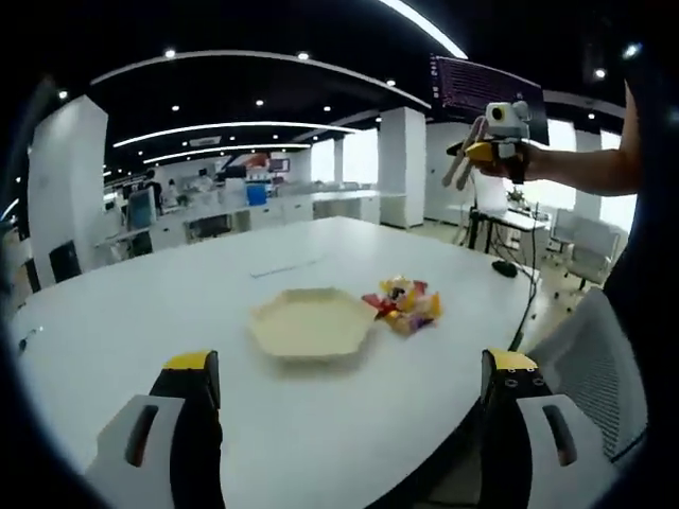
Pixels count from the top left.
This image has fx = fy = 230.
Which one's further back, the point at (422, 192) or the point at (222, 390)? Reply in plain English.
The point at (422, 192) lies farther out.
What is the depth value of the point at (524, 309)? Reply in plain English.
0.40 meters, roughly.
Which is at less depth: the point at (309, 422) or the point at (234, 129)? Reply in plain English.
The point at (309, 422) is the nearer one.
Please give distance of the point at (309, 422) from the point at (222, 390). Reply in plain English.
It's about 0.13 meters.
